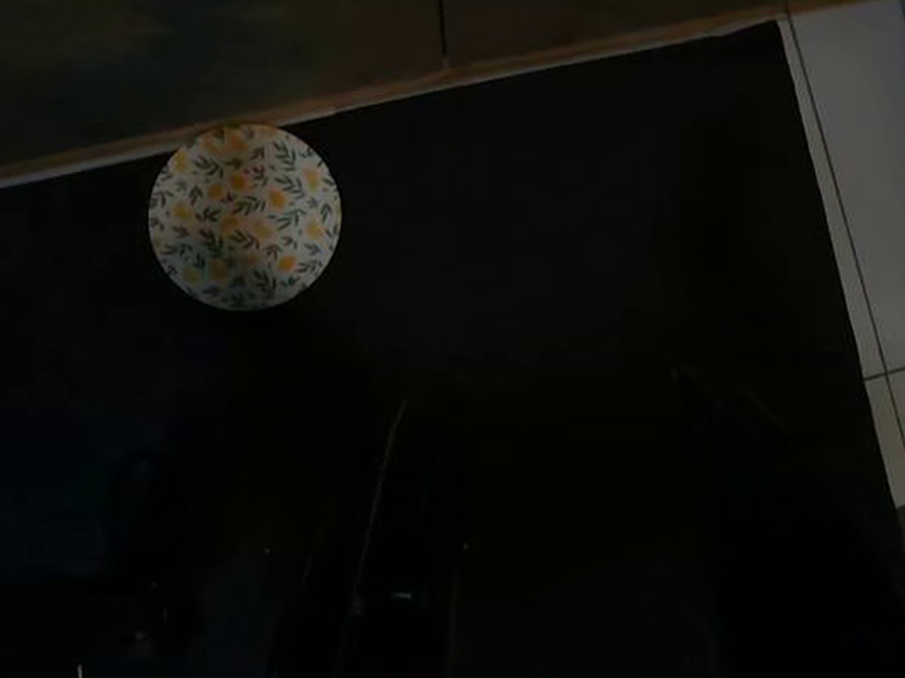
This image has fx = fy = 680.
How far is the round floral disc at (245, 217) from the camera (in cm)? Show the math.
Real size: about 19.2 cm
Opposite edges: (149, 217), (341, 217)
Size in pixels = 341 - 149 = 192 px
Distance = focal length * real size / size in pixels = 680 * 19.2 / 192 = 68.0 cm
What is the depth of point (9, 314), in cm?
67.8
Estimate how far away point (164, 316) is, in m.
0.684
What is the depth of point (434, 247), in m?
0.700
